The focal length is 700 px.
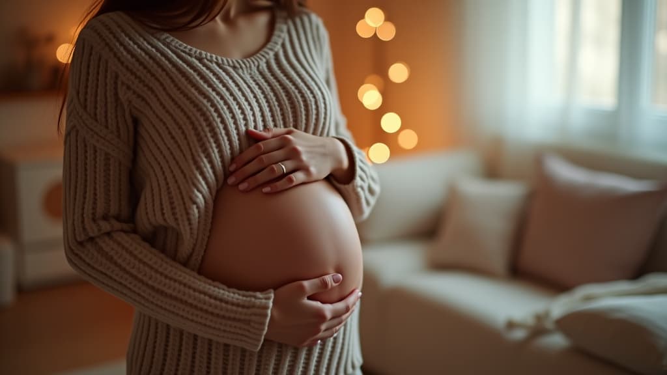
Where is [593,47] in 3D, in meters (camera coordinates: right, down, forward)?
(0.99, -0.53, 2.64)

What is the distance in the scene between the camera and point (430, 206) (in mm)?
2775

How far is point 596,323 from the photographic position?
1.71m

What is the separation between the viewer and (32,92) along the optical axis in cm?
365

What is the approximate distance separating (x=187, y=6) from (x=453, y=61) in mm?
2296

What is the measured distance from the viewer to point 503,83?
300 centimetres

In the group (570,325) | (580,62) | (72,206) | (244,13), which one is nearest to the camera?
(72,206)

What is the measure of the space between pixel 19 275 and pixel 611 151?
2781 millimetres

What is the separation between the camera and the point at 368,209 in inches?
49.3

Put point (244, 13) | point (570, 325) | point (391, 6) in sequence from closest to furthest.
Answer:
1. point (244, 13)
2. point (570, 325)
3. point (391, 6)

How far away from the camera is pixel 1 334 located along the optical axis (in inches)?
114

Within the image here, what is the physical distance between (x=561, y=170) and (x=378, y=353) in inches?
36.1

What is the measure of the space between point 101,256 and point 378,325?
153 centimetres

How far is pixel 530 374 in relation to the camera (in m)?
1.89

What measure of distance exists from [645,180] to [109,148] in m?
1.93

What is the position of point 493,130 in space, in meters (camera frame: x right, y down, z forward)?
(0.71, -0.25, 3.08)

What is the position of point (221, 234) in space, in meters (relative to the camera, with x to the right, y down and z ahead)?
(-0.17, 0.07, 1.05)

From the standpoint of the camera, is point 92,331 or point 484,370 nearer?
point 484,370

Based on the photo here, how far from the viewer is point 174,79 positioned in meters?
1.05

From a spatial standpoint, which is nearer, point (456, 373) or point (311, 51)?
point (311, 51)

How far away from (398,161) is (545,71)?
2.33 ft

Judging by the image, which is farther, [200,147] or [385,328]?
[385,328]

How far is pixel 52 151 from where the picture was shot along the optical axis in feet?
11.7
